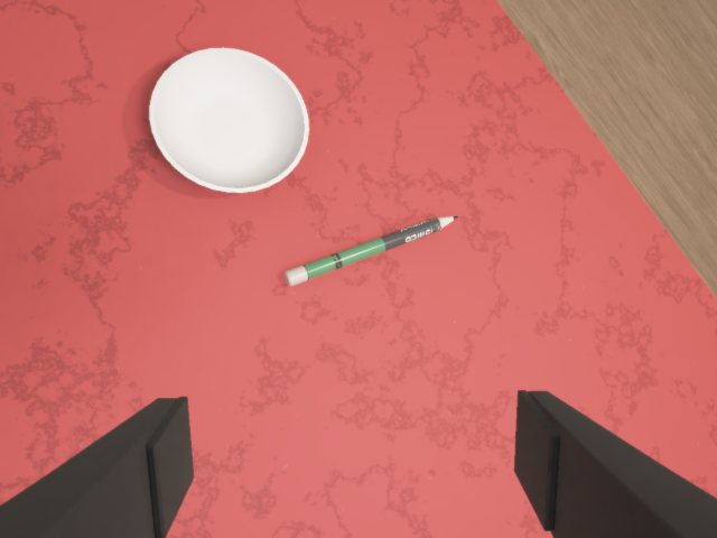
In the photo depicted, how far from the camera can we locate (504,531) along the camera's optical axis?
15.80 inches

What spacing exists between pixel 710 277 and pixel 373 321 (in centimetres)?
147.0

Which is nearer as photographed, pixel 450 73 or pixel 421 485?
pixel 421 485

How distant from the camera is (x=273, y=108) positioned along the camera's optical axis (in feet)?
1.34

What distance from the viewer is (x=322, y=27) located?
44.7 cm

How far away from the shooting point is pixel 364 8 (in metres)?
0.46

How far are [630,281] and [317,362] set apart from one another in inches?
10.91

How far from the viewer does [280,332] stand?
1.264ft

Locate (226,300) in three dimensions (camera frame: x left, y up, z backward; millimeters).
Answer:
(87, -21, -379)

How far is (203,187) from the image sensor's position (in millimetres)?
391

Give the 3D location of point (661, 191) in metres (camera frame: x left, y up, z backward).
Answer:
(-0.821, 0.211, -1.556)

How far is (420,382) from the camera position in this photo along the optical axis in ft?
1.33

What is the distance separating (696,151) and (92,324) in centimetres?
173.6

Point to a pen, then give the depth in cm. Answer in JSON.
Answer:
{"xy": [364, 250], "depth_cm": 40.4}

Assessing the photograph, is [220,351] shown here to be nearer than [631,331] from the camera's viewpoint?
Yes

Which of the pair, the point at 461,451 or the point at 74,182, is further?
the point at 461,451

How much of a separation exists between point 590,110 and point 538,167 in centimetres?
121.5

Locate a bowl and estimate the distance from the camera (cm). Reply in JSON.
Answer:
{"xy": [229, 120], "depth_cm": 40.3}

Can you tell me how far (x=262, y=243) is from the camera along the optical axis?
0.40 metres
